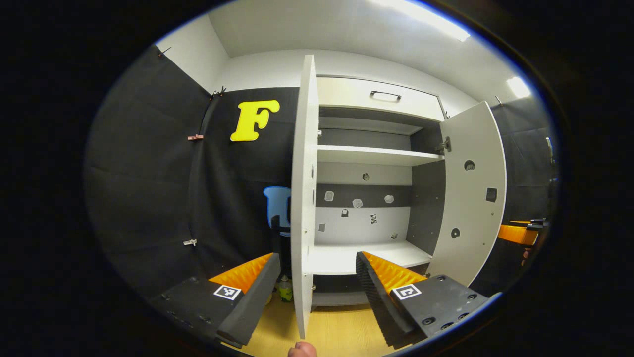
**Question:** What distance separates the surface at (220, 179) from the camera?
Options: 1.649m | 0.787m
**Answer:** 0.787m

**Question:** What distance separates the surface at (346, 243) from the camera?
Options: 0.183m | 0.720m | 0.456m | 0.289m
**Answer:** 0.720m

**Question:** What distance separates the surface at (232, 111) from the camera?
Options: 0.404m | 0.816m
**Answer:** 0.816m

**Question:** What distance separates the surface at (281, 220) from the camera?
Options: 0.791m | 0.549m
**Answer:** 0.791m

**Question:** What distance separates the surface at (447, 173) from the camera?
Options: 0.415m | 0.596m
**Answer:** 0.415m

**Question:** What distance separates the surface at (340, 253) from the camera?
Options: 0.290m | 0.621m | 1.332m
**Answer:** 0.621m

